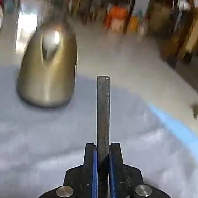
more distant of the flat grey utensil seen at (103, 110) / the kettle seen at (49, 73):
the kettle
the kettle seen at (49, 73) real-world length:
8.6 in
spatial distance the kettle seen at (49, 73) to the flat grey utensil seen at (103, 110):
17.0 in
